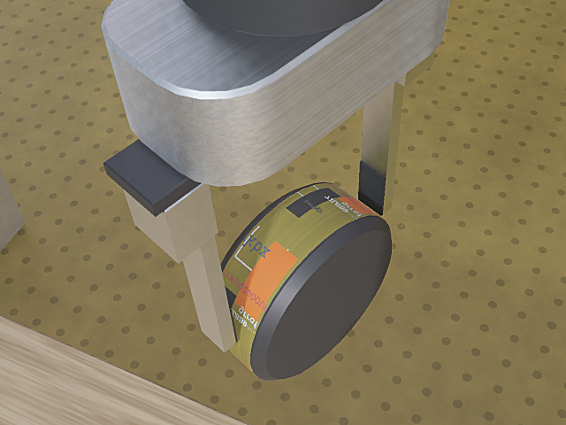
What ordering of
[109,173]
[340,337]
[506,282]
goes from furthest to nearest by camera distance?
1. [506,282]
2. [340,337]
3. [109,173]

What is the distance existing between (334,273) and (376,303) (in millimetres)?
1081

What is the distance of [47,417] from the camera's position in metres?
0.47

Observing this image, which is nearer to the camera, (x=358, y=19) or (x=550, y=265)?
(x=358, y=19)

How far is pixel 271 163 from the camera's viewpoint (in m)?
0.20

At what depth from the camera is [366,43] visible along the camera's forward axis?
203mm

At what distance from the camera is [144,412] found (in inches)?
18.55

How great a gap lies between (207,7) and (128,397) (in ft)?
1.12

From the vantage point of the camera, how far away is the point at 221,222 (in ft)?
4.92

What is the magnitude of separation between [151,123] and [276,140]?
0.111 feet

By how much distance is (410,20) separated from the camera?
8.41 inches

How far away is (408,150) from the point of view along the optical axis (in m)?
1.61

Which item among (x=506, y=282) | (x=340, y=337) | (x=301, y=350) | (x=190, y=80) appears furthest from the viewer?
(x=506, y=282)

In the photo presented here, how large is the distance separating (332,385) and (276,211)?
1.01 meters

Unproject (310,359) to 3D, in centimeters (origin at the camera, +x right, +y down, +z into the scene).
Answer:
(1.2, 6.5, 34.0)

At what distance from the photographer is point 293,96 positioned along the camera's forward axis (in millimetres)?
192

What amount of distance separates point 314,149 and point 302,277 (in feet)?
4.41

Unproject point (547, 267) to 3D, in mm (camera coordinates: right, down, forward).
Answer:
(486, 101, 1402)

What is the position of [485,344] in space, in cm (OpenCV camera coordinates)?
(34.6, 22.6, 130.4)

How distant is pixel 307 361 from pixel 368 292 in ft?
0.14

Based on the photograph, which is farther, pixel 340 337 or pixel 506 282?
pixel 506 282

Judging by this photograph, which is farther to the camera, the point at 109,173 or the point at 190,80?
the point at 109,173

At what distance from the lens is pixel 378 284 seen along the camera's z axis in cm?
34.9
